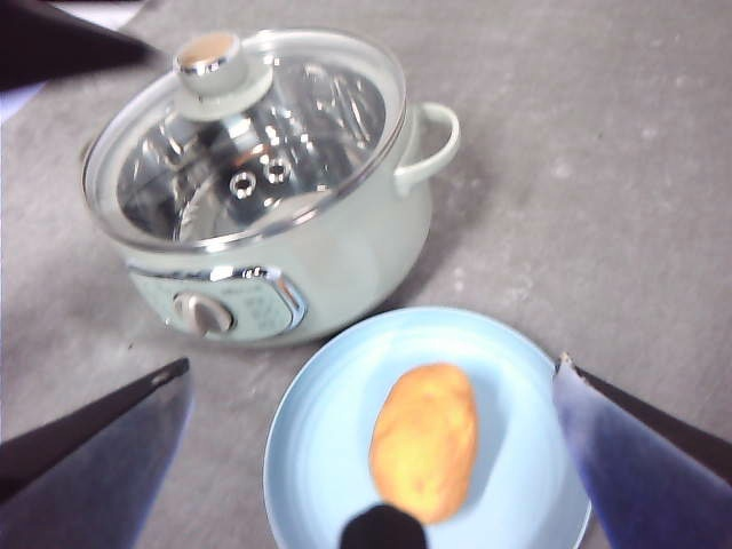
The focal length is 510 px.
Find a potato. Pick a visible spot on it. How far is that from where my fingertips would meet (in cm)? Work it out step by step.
Where the fingertips would meet: at (374, 372), depth ≈ 13.4 cm
Potato: at (426, 429), depth ≈ 28.7 cm
Forward = object depth - fingertip depth = 28.7 - 13.4 = 15.3 cm
Right of the fingertips ≈ 2.8 cm
Down from the fingertips ≈ 6.1 cm
Total distance = √(forward² + right² + down²) = √(15.3² + 2.8² + 6.1²) = 16.7 cm
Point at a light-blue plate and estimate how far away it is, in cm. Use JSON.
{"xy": [309, 448], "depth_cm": 35.2}
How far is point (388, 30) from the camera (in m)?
0.675
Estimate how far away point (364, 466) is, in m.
0.339
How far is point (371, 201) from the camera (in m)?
0.326
